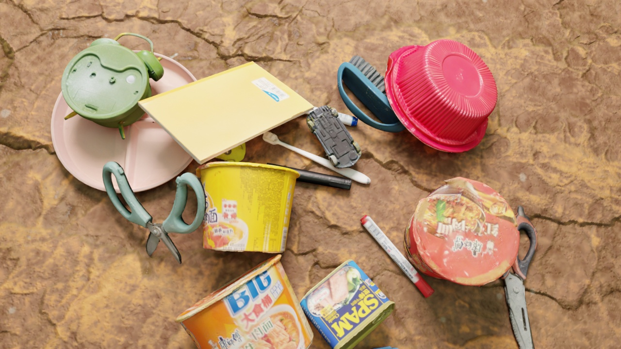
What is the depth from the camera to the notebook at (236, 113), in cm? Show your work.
Edge pixels: (139, 102), (312, 107)
Physical span parallel to the image plane: about 24.8 cm
Span in the image = sqrt((312 - 139)^2 + (107 - 102)^2) = 173 px
Focal length: about 450 px
Distance = focal length * physical span / span in the image = 450 * 24.8 / 173 = 64.5 cm
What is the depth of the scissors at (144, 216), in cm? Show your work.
Edge pixels: (106, 192), (204, 193)
Physical span parallel to the image plane: about 13.0 cm
Span in the image = sqrt((204 - 106)^2 + (193 - 192)^2) = 98 px
Distance = focal length * physical span / span in the image = 450 * 13.0 / 98 = 59.7 cm
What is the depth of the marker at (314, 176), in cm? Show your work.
Edge pixels: (267, 164), (351, 180)
Physical span parallel to the image plane: about 12.8 cm
Span in the image = sqrt((351 - 267)^2 + (180 - 164)^2) = 86 px
Distance = focal length * physical span / span in the image = 450 * 12.8 / 86 = 67.0 cm
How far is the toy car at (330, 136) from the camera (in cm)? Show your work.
Edge pixels: (314, 108), (352, 166)
Physical span parallel to the image plane: about 10.5 cm
Span in the image = sqrt((352 - 314)^2 + (166 - 108)^2) = 69 px
Distance = focal length * physical span / span in the image = 450 * 10.5 / 69 = 68.5 cm
